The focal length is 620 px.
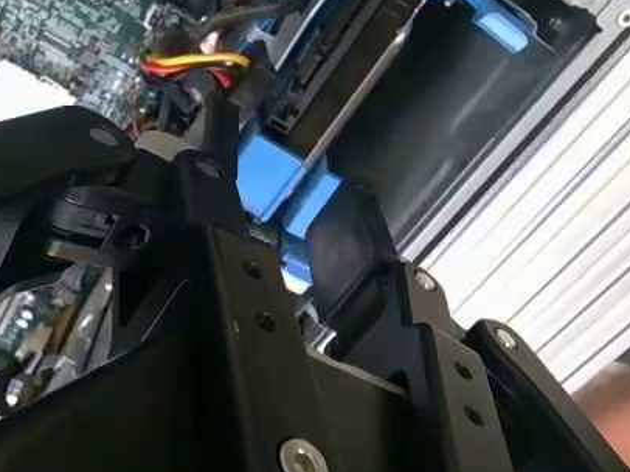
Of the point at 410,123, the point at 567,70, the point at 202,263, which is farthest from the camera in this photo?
the point at 410,123

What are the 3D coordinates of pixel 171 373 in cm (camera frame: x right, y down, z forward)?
(-1.8, 1.7, 7.8)

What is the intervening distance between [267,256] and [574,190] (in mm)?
347

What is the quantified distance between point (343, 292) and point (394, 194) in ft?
0.361

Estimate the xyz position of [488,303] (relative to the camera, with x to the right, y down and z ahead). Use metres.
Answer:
(0.120, 0.046, 0.445)

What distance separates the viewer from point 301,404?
0.075 m

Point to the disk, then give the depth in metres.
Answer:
(371,81), 0.197 metres

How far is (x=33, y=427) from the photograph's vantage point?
6.2 cm

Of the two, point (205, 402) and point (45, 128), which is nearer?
point (205, 402)

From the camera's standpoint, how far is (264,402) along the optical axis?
0.236 feet

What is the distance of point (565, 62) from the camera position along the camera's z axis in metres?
0.182

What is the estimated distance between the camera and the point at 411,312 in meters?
0.113

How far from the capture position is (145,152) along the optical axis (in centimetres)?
11.6

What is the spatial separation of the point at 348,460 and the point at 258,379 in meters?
0.017

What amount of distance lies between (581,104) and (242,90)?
10.88 inches

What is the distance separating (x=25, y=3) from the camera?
0.963ft

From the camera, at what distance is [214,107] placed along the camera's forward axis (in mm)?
139

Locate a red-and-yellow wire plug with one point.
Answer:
(190,62)

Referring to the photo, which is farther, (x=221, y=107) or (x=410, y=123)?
(x=410, y=123)
